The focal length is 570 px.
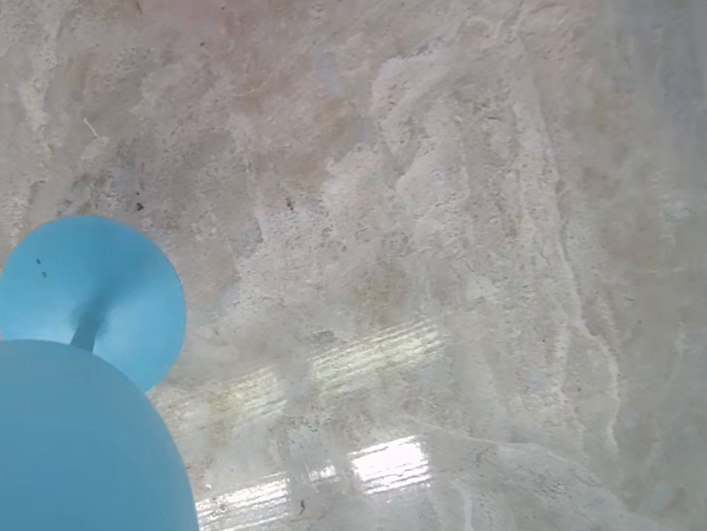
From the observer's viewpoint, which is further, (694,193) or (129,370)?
(694,193)

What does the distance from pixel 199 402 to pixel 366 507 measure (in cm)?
11.0

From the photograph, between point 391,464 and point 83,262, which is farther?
point 391,464

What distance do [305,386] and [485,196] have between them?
0.127 meters

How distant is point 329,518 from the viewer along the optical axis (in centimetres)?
31.6

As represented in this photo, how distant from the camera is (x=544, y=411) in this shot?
0.328 m

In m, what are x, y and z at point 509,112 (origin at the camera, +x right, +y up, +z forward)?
(0.068, 0.065, 0.312)

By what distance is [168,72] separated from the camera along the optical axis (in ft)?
0.933

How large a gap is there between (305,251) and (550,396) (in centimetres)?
14.8

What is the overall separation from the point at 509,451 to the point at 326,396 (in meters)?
0.102

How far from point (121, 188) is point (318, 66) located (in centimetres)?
11.3

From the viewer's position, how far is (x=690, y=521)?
1.129 feet

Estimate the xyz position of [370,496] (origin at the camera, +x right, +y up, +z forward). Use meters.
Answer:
(0.008, -0.123, 0.318)

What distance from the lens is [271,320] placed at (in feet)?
0.991

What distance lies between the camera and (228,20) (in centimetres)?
28.7

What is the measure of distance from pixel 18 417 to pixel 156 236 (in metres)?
0.219

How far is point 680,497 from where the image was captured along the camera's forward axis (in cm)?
34.2

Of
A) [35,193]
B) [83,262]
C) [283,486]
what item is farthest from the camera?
[283,486]

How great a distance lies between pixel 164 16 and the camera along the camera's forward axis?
0.282m

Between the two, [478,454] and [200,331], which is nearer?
[200,331]

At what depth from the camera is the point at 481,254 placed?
0.315 metres

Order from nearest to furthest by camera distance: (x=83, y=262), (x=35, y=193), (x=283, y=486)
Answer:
(x=83, y=262)
(x=35, y=193)
(x=283, y=486)

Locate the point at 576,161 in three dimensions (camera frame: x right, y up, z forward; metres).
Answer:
(0.100, 0.043, 0.319)
